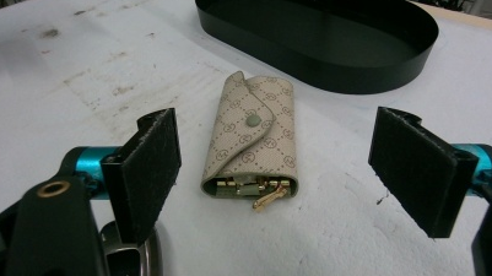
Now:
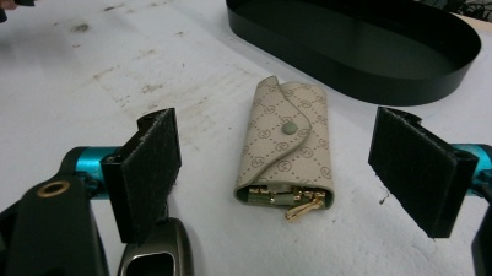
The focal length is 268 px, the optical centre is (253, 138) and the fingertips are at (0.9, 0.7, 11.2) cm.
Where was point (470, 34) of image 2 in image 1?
[429, 23]
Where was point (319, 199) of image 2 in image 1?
[283, 187]
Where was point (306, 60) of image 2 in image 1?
[275, 55]
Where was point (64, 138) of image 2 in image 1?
[33, 144]
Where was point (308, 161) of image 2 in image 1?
[272, 151]
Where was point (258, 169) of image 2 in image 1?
[222, 162]
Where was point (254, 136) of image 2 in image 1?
[220, 131]
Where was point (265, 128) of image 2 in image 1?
[230, 122]
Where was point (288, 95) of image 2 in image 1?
[254, 88]
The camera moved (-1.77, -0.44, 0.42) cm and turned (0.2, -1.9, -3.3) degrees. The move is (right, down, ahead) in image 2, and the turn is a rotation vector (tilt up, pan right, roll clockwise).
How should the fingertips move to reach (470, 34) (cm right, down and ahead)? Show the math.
In image 1: (429, 23)
Lens distortion: small
Without the rotation = (429, 23) rotated by (-0.2, 1.9, 3.3) degrees = (448, 32)
Parallax in x = 448 − 470 = -22 px
Pixels from centre = 448 − 253 = 195 px
Depth = (focal length × move right − pixels from centre × move ahead) / parallax = (268 × (-1.77) − 195 × 0.42) / (-22) = (-474.36 − 81.9) / (-22) = -556.26 / (-22) = 25.3 cm
Right of the camera ≈ 20.7 cm
Down from the camera ≈ -9.9 cm
From the fingertips = (right, down, depth) − fingertips = (20.7, -9.9, 25.3) − (0.9, 0.7, 11.2) = (19.8, -10.6, 14.1) cm
Between the fingers? no
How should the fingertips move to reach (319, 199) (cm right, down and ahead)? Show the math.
In image 1: (283, 187)
Lens distortion: small
Without the rotation = (283, 187) rotated by (-0.2, 1.9, 3.3) degrees = (289, 190)
Parallax in x = 289 − 319 = -30 px
Pixels from centre = 289 − 253 = 36 px
Depth = (focal length × move right − pixels from centre × move ahead) / parallax = (268 × (-1.77) − 36 × 0.42) / (-30) = (-474.36 − 15.12) / (-30) = -489.48 / (-30) = 16.3 cm
Right of the camera = (x − centre x) × depth / focal length = (319 − 253) × 16.3 / 268 = 4.0 cm
Down from the camera = (y − centre y) × depth / focal length = (199 − 138) × 16.3 / 268 = 3.7 cm
From the fingertips = (right, down, depth) − fingertips = (4.0, 3.7, 16.3) − (0.9, 0.7, 11.2) = (3.1, 3.0, 5.1) cm
Between the fingers? no
